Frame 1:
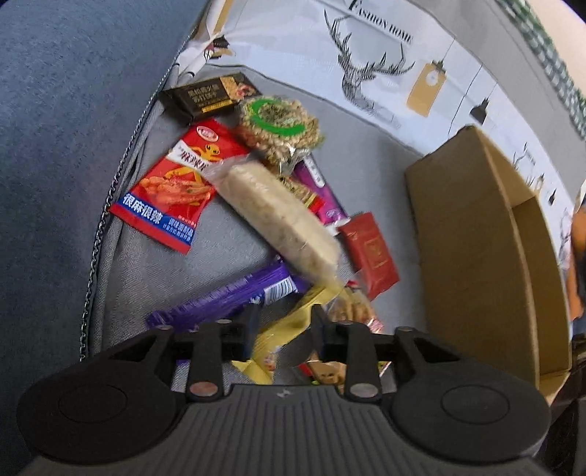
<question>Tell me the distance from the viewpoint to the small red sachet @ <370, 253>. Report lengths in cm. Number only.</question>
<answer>25.4</answer>
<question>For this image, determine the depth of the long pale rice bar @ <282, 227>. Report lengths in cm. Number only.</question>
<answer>20.2</answer>
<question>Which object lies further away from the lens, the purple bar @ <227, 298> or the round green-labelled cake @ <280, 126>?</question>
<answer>round green-labelled cake</answer>
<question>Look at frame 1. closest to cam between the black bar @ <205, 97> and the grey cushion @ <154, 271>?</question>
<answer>grey cushion</answer>
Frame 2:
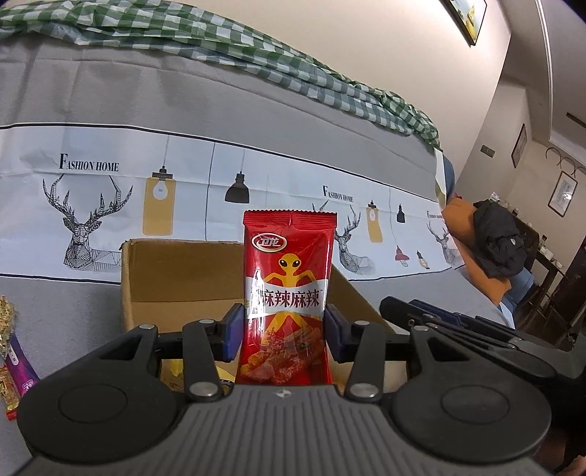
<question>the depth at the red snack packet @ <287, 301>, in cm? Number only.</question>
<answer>14.6</answer>
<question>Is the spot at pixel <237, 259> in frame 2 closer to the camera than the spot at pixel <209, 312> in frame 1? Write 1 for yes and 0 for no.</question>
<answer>0</answer>
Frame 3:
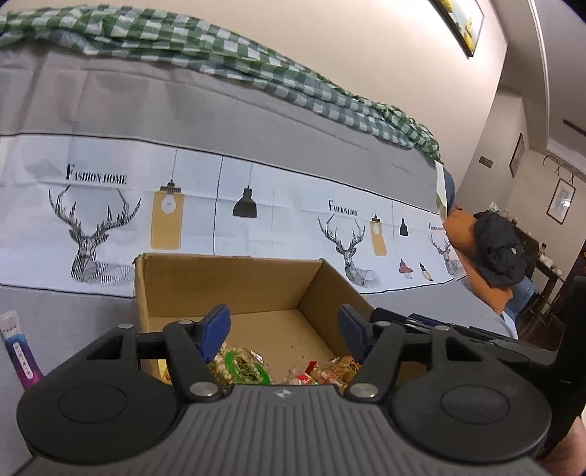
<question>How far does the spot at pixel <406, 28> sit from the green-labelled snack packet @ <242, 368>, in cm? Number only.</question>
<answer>131.8</answer>
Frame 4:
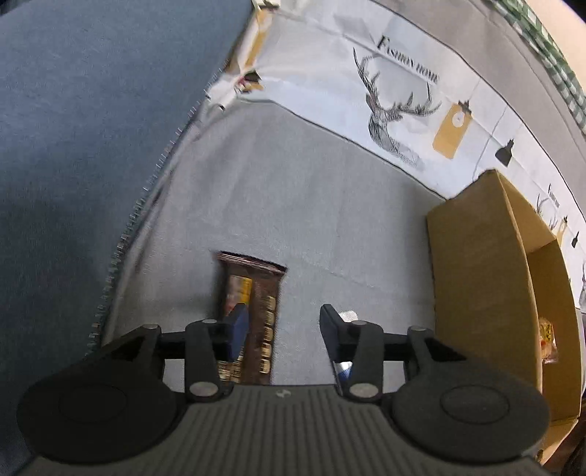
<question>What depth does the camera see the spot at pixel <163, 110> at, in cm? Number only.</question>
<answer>14.5</answer>
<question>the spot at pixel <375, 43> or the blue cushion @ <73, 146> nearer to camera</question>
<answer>blue cushion @ <73, 146></answer>
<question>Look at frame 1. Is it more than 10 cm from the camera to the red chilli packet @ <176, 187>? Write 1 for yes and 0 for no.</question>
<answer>1</answer>
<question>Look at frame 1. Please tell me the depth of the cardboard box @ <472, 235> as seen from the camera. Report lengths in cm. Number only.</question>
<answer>24.4</answer>
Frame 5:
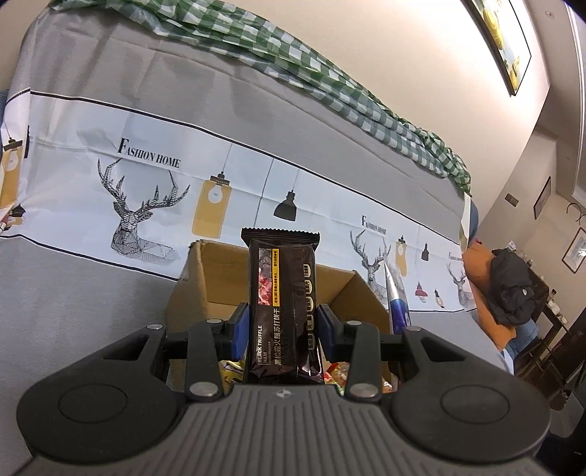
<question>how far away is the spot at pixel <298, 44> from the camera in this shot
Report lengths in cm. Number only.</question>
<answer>59.3</answer>
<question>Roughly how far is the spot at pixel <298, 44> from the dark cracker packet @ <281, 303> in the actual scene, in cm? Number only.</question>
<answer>73.4</answer>
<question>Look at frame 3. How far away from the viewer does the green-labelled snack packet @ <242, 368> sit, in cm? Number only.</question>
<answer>25.3</answer>
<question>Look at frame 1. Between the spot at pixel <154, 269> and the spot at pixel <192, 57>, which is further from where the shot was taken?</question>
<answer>spot at pixel <192, 57></answer>
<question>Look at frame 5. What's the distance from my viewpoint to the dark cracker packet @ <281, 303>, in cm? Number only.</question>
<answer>14.5</answer>
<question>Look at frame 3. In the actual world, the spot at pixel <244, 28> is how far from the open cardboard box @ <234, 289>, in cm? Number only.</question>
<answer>68.3</answer>
